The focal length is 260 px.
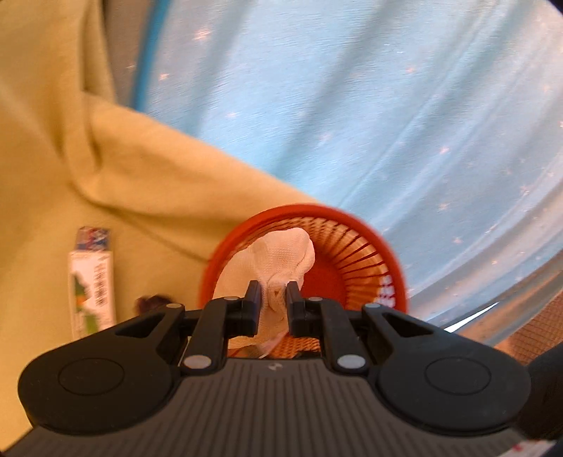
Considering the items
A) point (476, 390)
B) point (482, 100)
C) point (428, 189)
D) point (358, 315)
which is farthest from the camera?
point (428, 189)

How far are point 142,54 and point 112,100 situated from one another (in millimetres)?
98

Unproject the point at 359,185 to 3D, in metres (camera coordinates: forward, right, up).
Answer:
(0.484, 0.154, 0.094)

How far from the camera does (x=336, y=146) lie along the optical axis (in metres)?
0.408

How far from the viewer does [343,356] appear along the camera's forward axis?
6.5 cm

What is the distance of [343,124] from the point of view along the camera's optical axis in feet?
1.255

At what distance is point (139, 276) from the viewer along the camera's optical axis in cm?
35.2

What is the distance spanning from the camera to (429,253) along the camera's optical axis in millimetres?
533

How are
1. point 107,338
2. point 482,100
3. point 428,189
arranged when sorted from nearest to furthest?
point 107,338, point 482,100, point 428,189

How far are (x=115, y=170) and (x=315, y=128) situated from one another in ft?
1.039

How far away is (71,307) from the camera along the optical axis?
22.9 centimetres

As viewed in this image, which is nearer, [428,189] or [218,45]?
[218,45]

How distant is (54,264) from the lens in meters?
0.276

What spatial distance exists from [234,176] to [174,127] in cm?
17.9

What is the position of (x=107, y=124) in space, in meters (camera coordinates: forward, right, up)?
(0.282, -0.232, 0.150)

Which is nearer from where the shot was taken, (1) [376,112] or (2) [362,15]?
(2) [362,15]

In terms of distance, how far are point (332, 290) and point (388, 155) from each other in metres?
0.279

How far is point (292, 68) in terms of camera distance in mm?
340

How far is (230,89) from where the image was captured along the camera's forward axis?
1.174 feet

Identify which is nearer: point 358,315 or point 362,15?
point 358,315

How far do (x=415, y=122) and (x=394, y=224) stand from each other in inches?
10.02

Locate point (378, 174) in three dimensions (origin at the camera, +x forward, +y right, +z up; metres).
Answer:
(0.507, 0.206, 0.122)

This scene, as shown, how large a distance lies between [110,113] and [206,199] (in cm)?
18.8
